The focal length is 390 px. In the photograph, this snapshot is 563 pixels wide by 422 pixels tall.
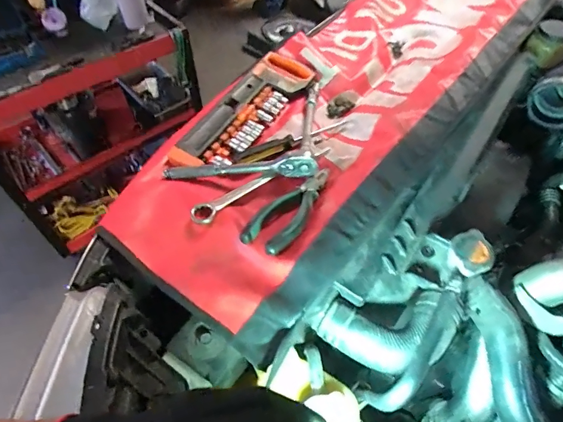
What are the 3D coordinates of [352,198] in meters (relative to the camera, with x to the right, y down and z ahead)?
(0.081, -0.014, 0.448)

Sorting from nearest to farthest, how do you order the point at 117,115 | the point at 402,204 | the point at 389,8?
the point at 402,204 < the point at 389,8 < the point at 117,115

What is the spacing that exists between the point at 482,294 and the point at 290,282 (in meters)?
0.219

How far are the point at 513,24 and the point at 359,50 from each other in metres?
0.272

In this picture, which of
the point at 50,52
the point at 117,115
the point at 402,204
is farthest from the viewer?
the point at 117,115

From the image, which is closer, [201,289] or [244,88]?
[201,289]

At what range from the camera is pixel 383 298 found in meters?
0.427

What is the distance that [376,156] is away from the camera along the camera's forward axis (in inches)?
19.82

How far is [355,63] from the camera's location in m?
0.715

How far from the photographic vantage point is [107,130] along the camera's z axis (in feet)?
4.879

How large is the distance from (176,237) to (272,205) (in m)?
0.118

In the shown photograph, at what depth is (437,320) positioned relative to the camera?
0.379m

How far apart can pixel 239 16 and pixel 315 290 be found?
263.5 cm

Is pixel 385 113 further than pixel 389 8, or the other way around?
pixel 389 8

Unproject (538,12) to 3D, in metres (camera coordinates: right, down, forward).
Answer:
(0.495, -0.382, 0.747)

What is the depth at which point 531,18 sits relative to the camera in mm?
726

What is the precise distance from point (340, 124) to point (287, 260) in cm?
26.3

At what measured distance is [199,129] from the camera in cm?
55.3

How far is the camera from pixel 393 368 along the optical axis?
0.378 metres

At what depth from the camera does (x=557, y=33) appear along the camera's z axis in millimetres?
715

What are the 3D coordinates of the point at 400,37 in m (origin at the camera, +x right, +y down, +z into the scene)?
(0.229, -0.333, 0.752)

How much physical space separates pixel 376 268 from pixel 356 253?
0.083 feet

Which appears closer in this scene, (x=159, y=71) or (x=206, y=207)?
(x=206, y=207)
